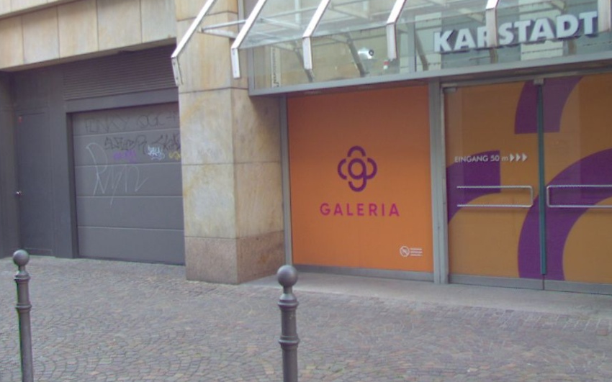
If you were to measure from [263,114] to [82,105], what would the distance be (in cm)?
356

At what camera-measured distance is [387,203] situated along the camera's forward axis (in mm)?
8703

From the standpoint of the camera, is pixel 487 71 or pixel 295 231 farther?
pixel 295 231

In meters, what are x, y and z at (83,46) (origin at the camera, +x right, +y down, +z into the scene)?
(-3.24, -2.05, 10.28)

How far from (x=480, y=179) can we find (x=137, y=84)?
5092mm

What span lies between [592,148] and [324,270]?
138 inches

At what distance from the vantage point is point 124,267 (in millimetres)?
10376

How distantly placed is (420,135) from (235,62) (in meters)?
2.47

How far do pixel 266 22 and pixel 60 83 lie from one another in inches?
174

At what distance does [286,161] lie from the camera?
942cm

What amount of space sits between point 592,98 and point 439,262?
2369mm

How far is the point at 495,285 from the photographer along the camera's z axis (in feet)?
26.5

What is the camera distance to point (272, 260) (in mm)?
9188

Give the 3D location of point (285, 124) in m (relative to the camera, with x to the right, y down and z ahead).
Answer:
(-0.28, -0.85, 9.35)

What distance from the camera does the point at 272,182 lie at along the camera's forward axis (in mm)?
9245

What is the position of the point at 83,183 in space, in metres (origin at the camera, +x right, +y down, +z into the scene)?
(-3.54, -0.11, 11.23)

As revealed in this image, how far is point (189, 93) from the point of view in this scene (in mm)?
8912

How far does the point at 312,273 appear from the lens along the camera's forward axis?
933 cm

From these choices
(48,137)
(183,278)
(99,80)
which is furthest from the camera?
(48,137)

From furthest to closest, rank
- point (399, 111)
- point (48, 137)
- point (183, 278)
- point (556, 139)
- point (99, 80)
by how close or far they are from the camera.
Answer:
point (48, 137) → point (99, 80) → point (183, 278) → point (399, 111) → point (556, 139)

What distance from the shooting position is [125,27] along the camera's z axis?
32.3 ft

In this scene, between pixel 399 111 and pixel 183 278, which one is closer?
pixel 399 111

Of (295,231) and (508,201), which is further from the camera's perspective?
(295,231)
